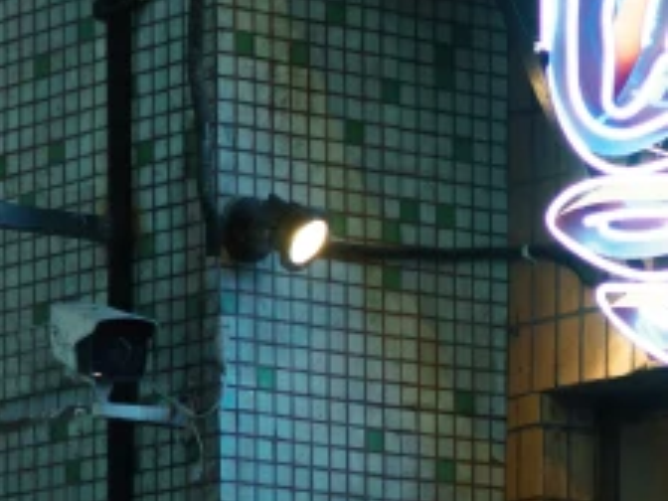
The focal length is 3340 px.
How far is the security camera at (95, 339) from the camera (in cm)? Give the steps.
Edge pixels: (48, 337), (155, 337)
Actual span ≈ 23.4 cm
Span in the image = 155 - 48 = 107 px
Depth = focal length × actual span / span in the image = 3340 × 23.4 / 107 = 730.4 cm
